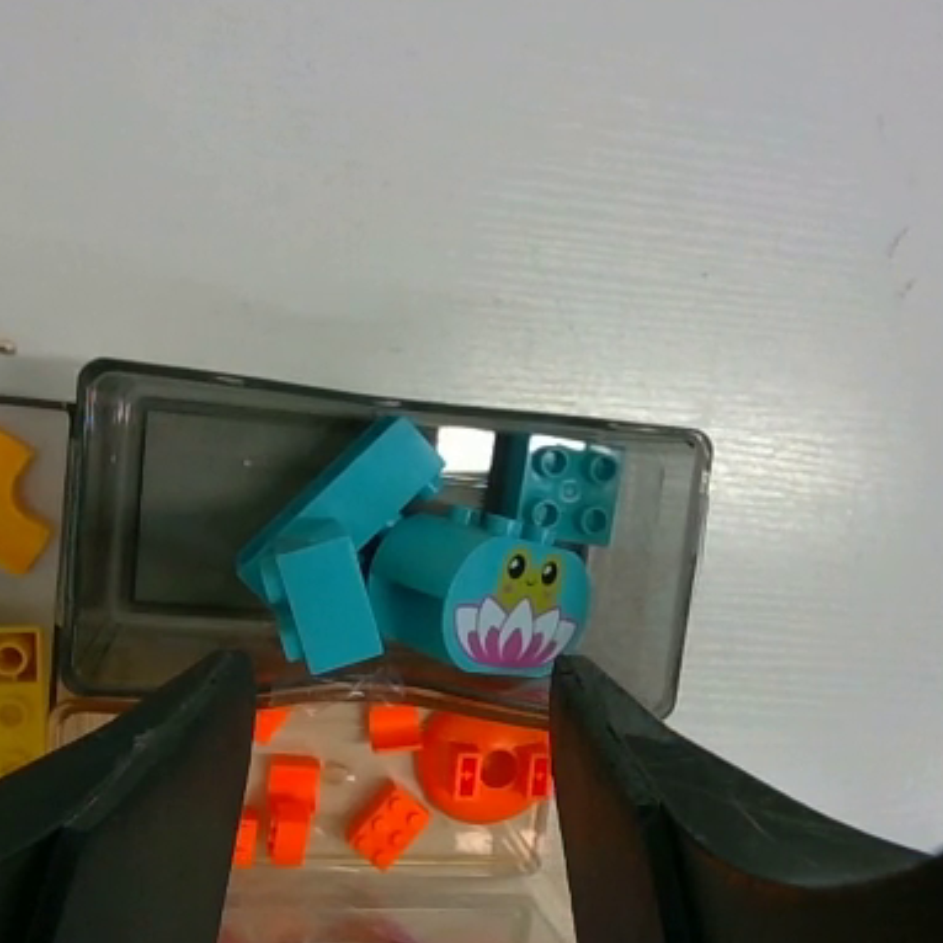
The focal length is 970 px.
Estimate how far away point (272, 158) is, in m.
0.279
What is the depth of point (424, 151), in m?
0.287
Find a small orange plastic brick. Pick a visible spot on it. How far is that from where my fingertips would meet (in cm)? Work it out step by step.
Where the fingertips would meet: at (397, 673), depth ≈ 14.9 cm
Small orange plastic brick: at (387, 826), depth ≈ 30.4 cm
Forward = object depth − fingertip depth = 30.4 − 14.9 = 15.5 cm
Right of the fingertips ≈ -0.9 cm
Down from the fingertips ≈ 6.5 cm
Total distance = √(forward² + right² + down²) = √(15.5² + (-0.9)² + 6.5²) = 16.8 cm
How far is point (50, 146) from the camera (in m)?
0.266
